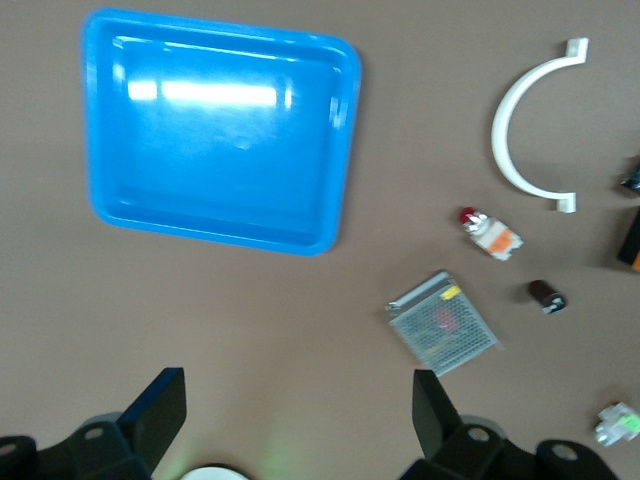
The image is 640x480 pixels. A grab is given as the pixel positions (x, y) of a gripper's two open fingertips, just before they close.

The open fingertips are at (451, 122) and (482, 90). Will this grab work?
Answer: No

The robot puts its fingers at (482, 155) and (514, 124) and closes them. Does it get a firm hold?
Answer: Yes

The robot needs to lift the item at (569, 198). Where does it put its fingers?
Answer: [[481, 138], [510, 135]]

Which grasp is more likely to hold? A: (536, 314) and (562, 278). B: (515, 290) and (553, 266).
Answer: A

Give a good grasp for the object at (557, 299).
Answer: [[524, 304], [563, 281]]

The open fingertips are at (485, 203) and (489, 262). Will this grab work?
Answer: Yes

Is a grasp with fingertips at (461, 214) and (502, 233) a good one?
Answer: No

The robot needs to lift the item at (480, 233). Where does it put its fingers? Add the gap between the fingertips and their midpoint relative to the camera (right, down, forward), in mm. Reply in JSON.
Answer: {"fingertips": [[470, 247], [501, 212]], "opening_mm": 59, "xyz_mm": [214, -18, 508]}

